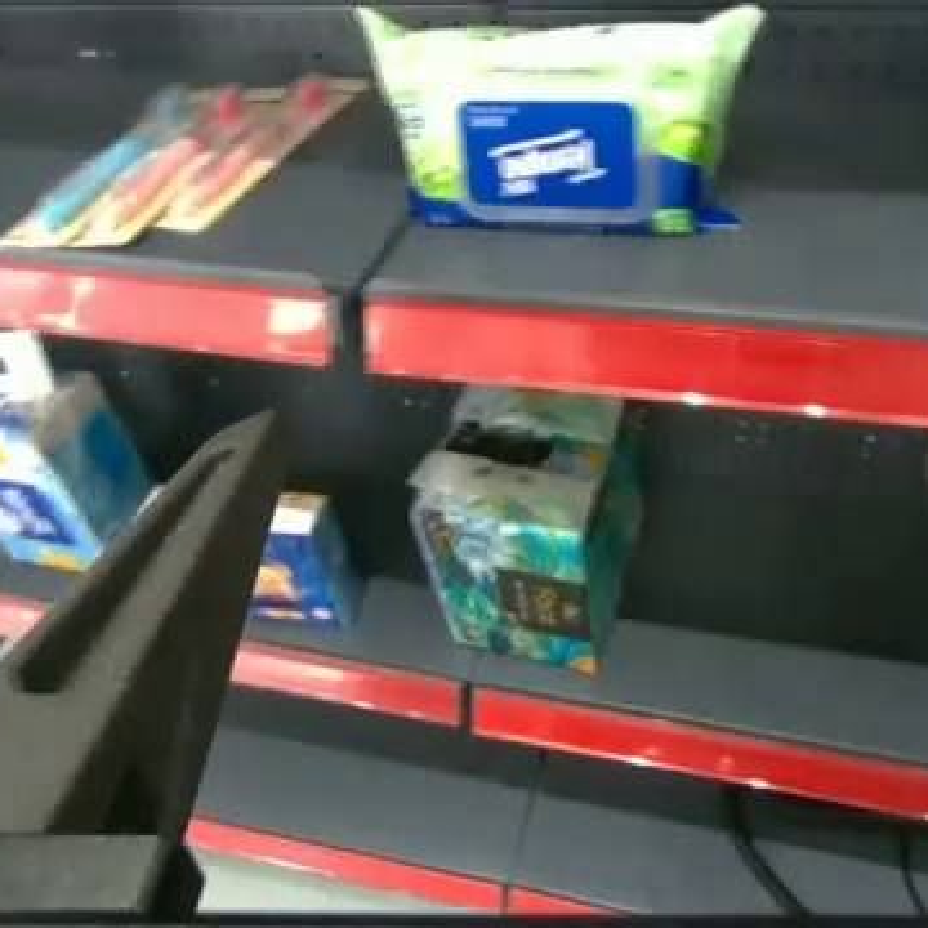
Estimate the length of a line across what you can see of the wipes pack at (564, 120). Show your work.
Actual size ≈ 17.0 cm
Edges: (398, 122), (723, 119)
Size in the image = sqrt((723 - 398)^2 + (122 - 119)^2) = 325 px
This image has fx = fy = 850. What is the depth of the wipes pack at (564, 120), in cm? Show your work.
Distance = focal length * actual size / size in the image = 850 * 17.0 / 325 = 44.5 cm
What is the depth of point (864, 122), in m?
0.55
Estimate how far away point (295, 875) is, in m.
1.00
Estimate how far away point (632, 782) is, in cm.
98.7
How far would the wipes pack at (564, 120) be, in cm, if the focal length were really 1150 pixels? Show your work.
Distance = focal length * actual size / size in the image = 1150 * 17.0 / 325 = 60.2 cm
